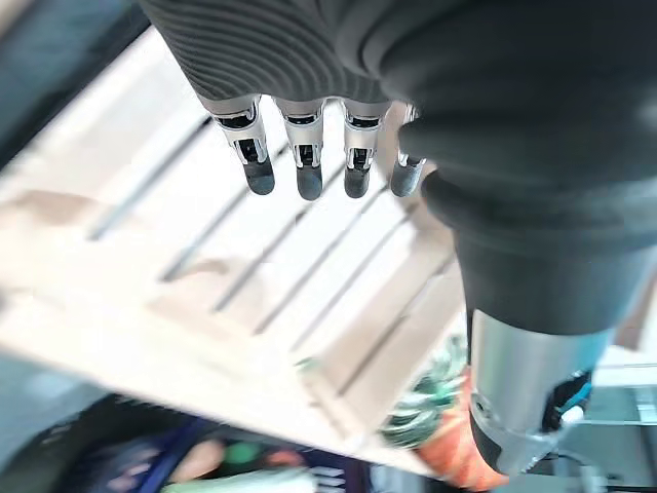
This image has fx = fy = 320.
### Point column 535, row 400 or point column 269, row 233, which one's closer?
point column 535, row 400

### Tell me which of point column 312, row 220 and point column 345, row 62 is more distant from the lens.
point column 312, row 220

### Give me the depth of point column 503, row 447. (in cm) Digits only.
9.8

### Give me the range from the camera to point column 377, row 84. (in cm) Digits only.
8.8

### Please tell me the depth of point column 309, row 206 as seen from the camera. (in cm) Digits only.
43.9

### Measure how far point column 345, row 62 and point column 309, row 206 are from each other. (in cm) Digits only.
37.1

